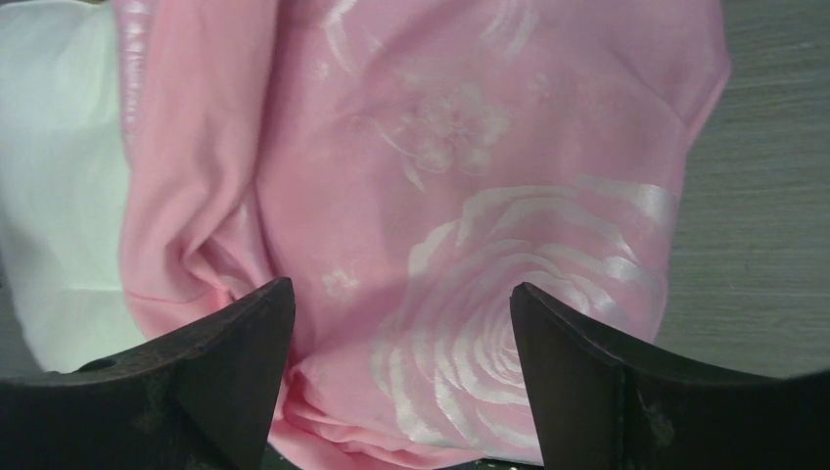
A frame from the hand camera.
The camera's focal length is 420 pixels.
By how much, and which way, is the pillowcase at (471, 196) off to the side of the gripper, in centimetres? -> From here, 3.2 cm right.
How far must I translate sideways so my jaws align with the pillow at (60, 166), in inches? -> 10.4 in left, approximately.
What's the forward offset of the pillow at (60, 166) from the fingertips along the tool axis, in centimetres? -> 16.8 cm.
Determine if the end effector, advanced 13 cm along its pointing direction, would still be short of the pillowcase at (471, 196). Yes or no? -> no
